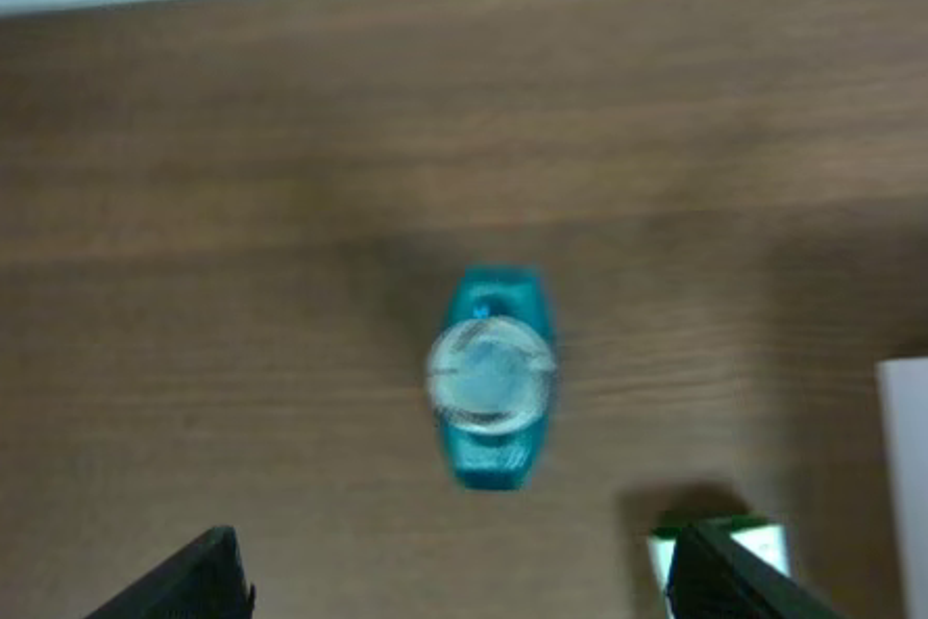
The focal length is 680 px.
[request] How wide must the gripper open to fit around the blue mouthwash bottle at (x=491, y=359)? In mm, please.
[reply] 34 millimetres or so.
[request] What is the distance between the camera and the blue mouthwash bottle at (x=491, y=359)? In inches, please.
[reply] 7.0 inches.
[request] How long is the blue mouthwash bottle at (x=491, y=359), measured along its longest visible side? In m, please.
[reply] Around 0.073 metres long.
